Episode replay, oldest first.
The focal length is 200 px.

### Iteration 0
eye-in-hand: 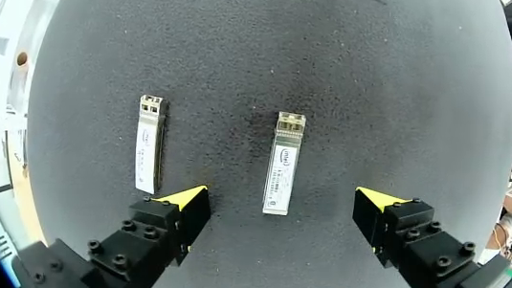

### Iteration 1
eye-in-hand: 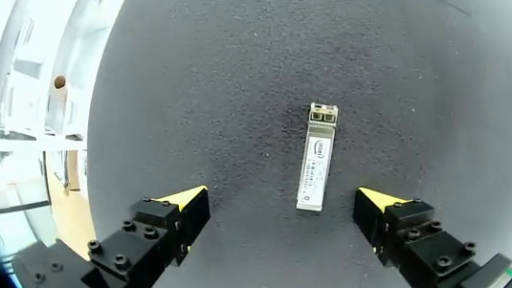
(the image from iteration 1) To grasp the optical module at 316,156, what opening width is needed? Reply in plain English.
That'd be about 14 mm.
